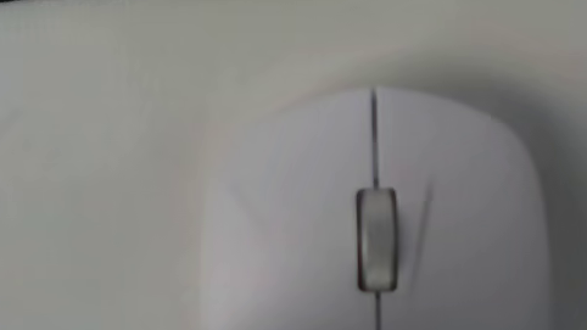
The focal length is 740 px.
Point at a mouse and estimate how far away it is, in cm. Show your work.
Location: (376, 266)
Edge pixels: (202, 319), (549, 319)
Size in pixels = 549 − 202 = 347 px
Actual size ≈ 6.2 cm
Depth = focal length × actual size ÷ size in pixels = 740 × 6.2 ÷ 347 = 13.2 cm
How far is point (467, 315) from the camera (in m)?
0.126
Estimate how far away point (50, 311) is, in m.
0.154
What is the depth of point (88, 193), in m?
0.143
